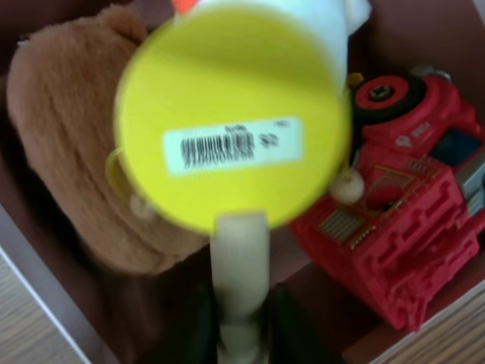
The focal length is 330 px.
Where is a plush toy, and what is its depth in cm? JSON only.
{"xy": [63, 152], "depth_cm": 10.2}
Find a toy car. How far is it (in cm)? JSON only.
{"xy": [406, 233], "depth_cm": 11.5}
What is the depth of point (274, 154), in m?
0.075
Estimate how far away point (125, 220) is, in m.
0.113
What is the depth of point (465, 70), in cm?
14.0
